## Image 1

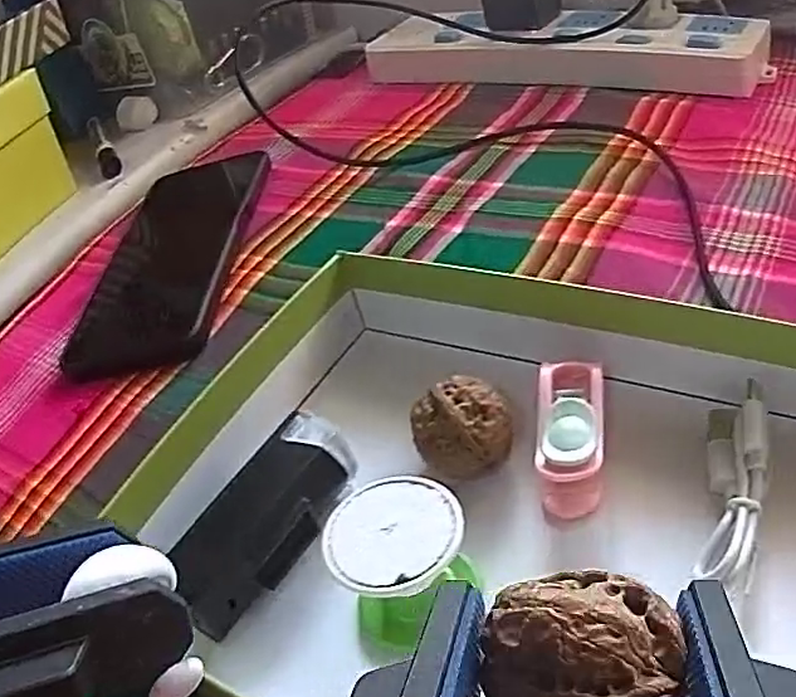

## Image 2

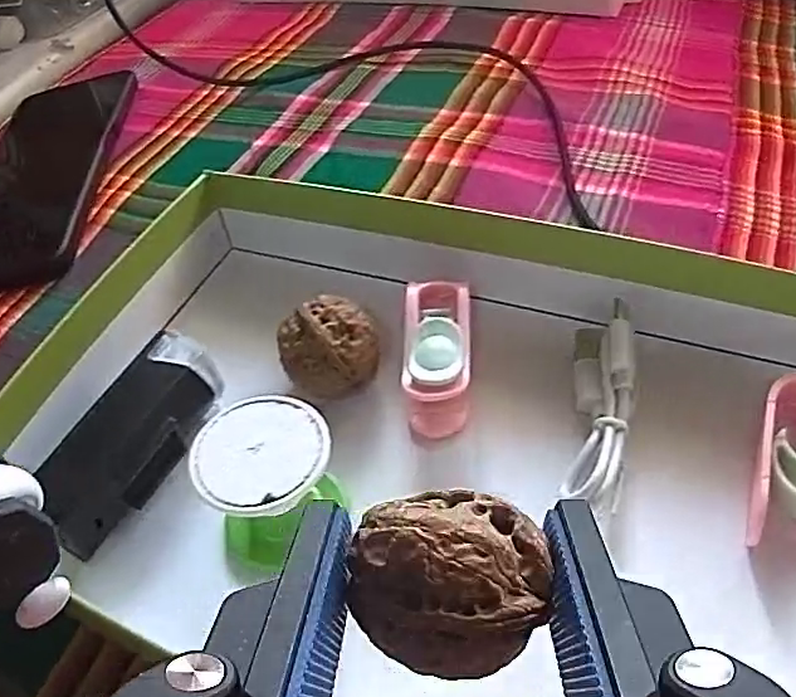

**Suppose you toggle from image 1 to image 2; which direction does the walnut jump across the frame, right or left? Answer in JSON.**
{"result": "left"}

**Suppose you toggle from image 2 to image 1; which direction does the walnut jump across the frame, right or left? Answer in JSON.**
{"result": "right"}

